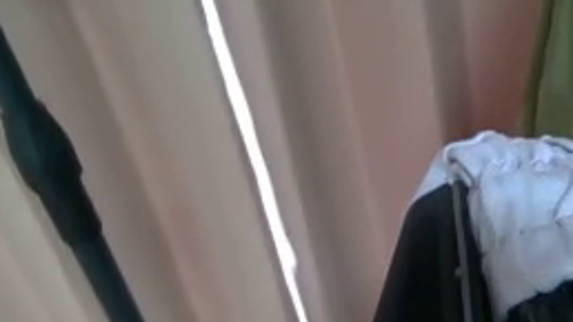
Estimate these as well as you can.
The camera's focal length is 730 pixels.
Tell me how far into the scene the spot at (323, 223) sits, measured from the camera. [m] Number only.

0.847

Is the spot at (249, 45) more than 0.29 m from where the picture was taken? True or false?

true

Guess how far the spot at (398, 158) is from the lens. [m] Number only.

0.826

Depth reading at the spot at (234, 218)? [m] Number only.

0.828

